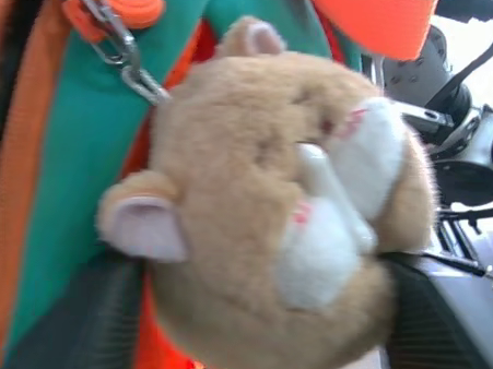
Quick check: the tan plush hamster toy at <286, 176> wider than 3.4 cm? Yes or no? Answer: yes
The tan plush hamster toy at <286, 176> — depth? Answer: approximately 8.1 cm
